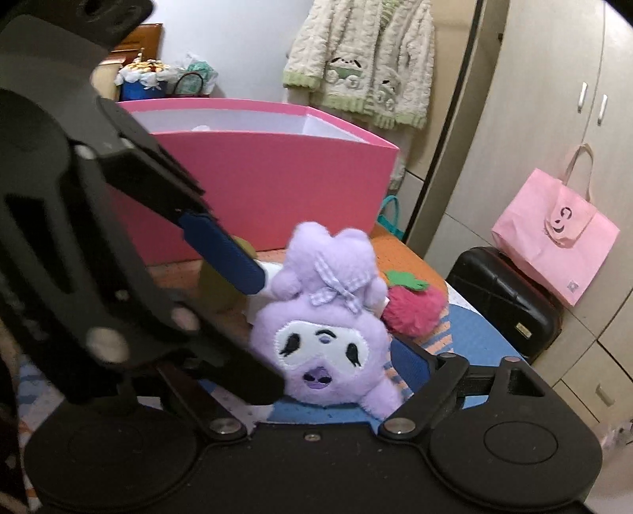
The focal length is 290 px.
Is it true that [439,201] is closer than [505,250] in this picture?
No

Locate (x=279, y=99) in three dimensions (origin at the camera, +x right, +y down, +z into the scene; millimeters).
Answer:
(-175, -953, 1393)

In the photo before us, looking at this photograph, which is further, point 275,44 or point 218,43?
point 275,44

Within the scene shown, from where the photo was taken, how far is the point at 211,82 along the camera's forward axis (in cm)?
111.0

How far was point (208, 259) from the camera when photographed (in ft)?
0.494

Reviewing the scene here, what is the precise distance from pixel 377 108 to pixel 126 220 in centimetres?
100.2

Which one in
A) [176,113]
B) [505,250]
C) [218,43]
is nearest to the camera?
[176,113]

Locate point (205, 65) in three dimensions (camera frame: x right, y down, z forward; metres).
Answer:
(-0.487, -0.961, 1.036)

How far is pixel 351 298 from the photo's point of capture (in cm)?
15.0

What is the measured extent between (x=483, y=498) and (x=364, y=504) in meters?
0.020

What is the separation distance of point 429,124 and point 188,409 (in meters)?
1.276

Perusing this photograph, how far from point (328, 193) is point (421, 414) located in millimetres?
229

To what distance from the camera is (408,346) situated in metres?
0.119

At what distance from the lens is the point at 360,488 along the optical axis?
0.040 meters

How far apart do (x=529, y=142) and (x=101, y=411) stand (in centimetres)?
101.7

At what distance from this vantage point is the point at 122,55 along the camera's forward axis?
2.745 ft

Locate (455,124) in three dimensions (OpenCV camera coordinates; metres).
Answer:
(0.564, -0.592, 0.954)

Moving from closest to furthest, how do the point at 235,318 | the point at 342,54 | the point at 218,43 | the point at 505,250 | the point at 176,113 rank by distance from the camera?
the point at 235,318, the point at 176,113, the point at 505,250, the point at 342,54, the point at 218,43

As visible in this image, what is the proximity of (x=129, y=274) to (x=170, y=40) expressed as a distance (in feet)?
5.104

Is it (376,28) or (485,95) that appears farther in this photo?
(485,95)

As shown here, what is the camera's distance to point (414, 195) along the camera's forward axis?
1189 mm

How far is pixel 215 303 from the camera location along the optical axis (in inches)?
7.59

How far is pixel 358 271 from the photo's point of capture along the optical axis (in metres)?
0.150
